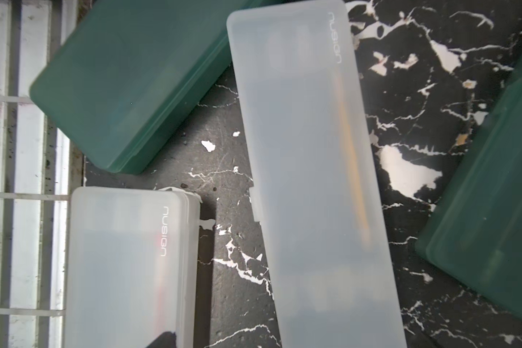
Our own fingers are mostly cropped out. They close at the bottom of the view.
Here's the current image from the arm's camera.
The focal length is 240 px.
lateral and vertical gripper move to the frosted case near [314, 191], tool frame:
1.1 centimeters to the right, 3.3 centimeters up
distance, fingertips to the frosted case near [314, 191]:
7.2 centimeters
